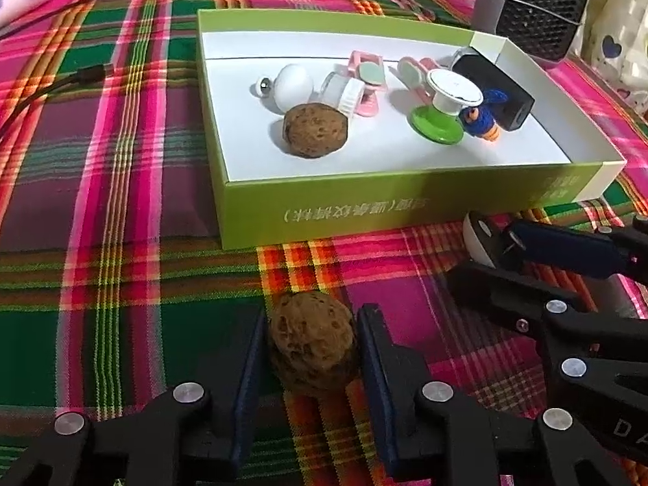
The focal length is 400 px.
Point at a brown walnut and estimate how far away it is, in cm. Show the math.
Location: (311, 348)
Endpoints: (272, 347), (355, 340)
Size in pixels = √((355 - 272)² + (347 - 340)²) = 83 px
Real size ≈ 2.3 cm
Depth = focal length × real size / size in pixels = 400 × 2.3 / 83 = 11.1 cm
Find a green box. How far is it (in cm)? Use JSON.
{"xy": [408, 208], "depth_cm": 15.6}
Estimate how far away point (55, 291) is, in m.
0.12
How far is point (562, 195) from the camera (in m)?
0.19
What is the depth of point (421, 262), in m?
0.16
